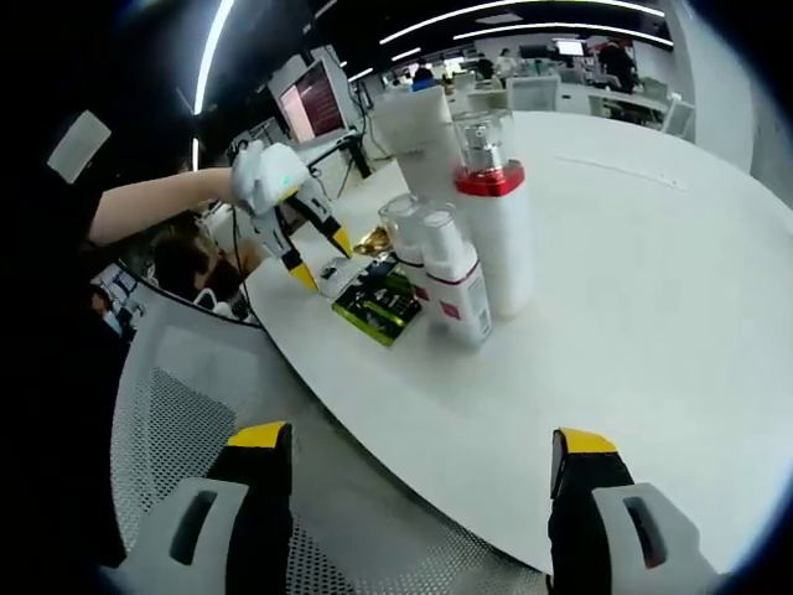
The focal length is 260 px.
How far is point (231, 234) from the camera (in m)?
1.357
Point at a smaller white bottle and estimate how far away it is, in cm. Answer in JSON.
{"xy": [452, 267], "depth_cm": 14.8}
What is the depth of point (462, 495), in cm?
14.0
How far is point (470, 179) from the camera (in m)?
0.140
